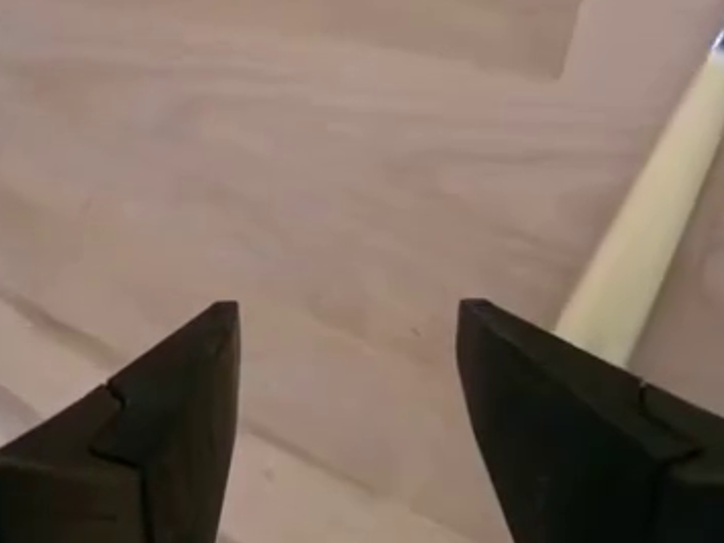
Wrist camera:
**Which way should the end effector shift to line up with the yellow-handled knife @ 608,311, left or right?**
right

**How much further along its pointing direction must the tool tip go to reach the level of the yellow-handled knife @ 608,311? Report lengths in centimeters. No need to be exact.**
roughly 6 centimeters

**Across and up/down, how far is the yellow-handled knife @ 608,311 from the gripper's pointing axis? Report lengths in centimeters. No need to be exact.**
right: 8 centimeters / down: 3 centimeters

